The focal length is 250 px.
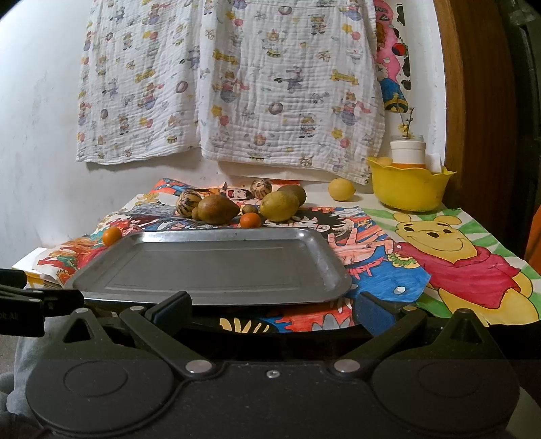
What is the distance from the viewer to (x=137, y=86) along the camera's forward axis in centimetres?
58.7

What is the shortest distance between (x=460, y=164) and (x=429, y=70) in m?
0.294

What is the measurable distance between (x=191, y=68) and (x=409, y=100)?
1.940 ft

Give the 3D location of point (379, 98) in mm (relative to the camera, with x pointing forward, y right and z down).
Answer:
(527, 263, -334)

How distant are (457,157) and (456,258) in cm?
32.1

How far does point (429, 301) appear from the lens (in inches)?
8.20

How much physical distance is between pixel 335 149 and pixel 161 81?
1.733 ft

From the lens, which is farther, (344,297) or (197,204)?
(197,204)

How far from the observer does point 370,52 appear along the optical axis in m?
0.468

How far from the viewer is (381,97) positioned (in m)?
0.533

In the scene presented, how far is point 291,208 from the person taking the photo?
0.432m

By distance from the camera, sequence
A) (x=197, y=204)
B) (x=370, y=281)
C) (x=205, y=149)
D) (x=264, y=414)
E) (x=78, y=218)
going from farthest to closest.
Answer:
(x=78, y=218) → (x=205, y=149) → (x=197, y=204) → (x=370, y=281) → (x=264, y=414)

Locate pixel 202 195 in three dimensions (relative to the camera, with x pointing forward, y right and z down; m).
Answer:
(0.598, -0.174, -0.092)

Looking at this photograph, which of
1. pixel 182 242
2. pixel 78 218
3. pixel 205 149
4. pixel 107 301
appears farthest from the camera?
pixel 78 218

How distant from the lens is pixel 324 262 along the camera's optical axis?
280mm

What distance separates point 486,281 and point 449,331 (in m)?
0.269

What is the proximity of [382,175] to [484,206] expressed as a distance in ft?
0.973

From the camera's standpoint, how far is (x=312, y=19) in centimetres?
47.1

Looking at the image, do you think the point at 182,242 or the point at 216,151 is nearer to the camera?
the point at 182,242

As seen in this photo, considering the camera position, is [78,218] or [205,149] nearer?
[205,149]

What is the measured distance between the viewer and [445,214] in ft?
1.505

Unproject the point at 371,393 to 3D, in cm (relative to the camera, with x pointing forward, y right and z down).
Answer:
(4.4, 2.1, 3.5)

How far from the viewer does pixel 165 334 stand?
0.069 m
